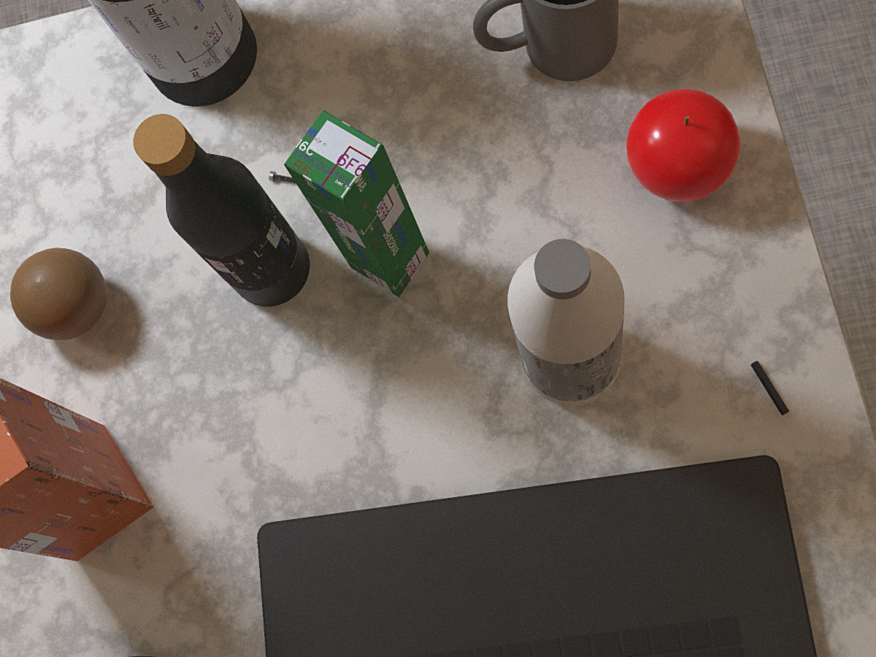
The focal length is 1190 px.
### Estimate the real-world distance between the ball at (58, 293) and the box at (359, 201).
10.2 inches.

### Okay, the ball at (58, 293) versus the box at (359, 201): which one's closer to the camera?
The box.

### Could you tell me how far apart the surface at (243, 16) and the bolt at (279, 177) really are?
5.0 inches.

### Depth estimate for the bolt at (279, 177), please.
35.1 inches.

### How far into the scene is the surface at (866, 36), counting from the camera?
71.4 inches.

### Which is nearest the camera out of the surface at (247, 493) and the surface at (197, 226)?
The surface at (197, 226).

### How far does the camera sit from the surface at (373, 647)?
31.0 inches.

